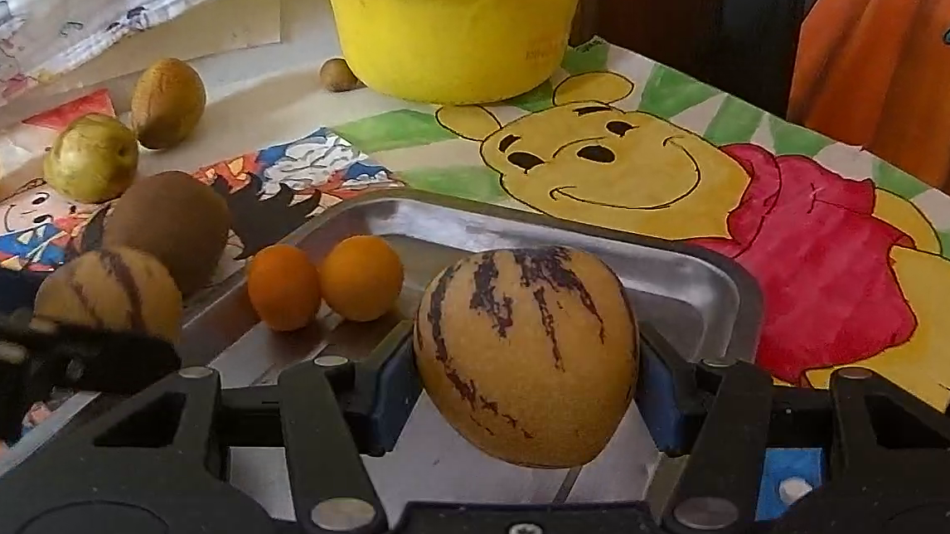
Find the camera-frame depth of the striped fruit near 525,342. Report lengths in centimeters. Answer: 11.0 centimeters
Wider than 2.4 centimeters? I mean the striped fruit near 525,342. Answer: Yes
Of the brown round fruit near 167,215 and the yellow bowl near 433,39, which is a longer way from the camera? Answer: The yellow bowl
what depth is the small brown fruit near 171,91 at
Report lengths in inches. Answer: 14.0 inches
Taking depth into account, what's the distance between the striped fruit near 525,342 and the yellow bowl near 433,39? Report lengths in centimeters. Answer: 29.5 centimeters
